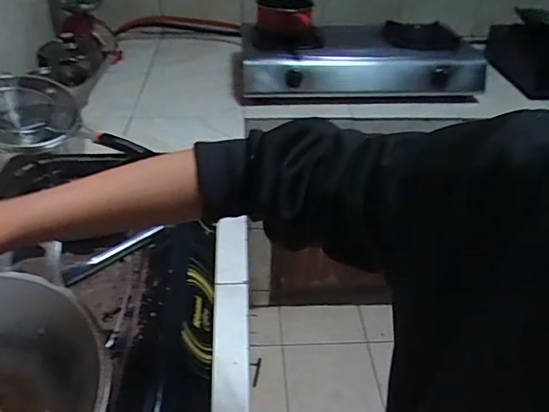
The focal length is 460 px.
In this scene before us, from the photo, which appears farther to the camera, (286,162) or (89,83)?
(89,83)

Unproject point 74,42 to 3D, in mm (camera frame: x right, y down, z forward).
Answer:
(-570, -465, 1314)

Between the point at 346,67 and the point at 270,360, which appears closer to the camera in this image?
the point at 346,67

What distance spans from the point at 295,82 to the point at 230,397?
89.7cm

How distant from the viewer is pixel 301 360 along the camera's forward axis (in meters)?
1.52

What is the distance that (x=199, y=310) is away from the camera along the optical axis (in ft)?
2.07

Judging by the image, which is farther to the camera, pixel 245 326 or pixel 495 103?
pixel 495 103

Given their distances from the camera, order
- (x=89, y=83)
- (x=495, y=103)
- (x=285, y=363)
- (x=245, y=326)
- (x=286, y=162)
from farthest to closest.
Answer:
(x=285, y=363) > (x=495, y=103) > (x=89, y=83) > (x=245, y=326) > (x=286, y=162)

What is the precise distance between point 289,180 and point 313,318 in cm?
139.8

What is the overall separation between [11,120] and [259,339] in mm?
991

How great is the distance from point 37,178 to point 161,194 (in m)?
0.53

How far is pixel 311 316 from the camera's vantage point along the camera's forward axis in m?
1.66

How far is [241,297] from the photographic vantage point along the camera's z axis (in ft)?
2.47

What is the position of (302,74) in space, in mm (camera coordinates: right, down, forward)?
(78, -368, 1287)

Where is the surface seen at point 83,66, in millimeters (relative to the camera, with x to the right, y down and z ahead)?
(-523, -384, 1268)

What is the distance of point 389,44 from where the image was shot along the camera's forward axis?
1360 mm

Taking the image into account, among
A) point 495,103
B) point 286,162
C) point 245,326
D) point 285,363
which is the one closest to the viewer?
point 286,162

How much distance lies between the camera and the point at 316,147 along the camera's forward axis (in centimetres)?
33.0

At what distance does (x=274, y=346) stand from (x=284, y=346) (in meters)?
0.04

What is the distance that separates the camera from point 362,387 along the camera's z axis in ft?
4.79

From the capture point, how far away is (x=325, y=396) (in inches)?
56.31

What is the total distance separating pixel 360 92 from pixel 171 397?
102.3 centimetres

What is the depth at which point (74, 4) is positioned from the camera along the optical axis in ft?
4.68
